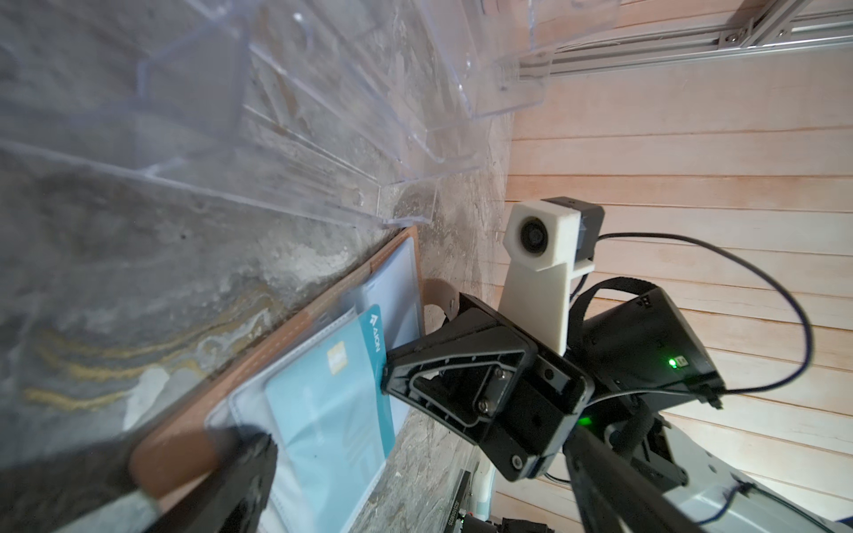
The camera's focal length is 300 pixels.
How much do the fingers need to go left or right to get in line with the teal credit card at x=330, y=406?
3.6 centimetres left

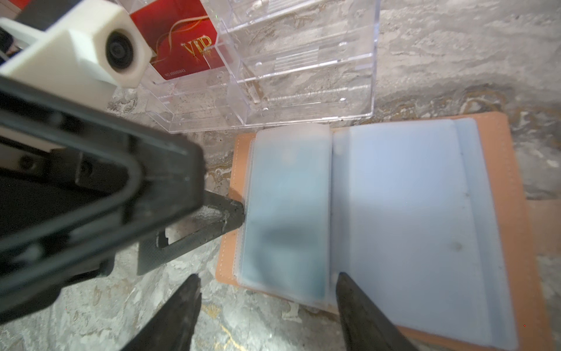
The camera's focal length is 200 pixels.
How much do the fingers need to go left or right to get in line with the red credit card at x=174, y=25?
7.6 centimetres left

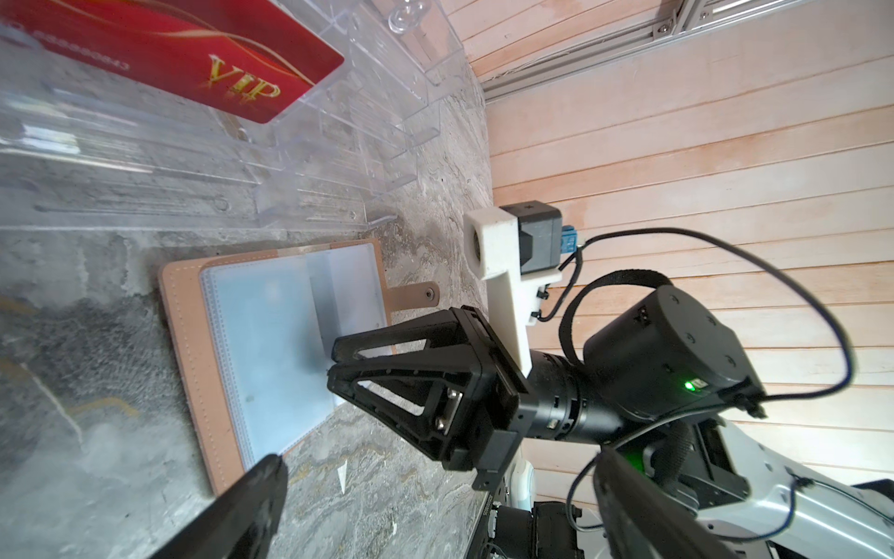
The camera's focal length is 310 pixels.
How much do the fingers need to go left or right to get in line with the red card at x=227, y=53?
7.0 centimetres left

